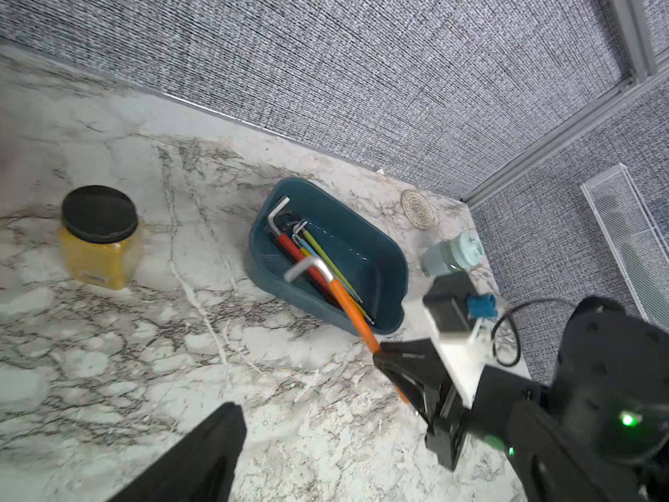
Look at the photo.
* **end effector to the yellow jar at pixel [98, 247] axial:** 0.133 m
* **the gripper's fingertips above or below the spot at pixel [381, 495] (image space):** above
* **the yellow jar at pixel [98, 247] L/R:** left
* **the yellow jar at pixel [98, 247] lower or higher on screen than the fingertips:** higher
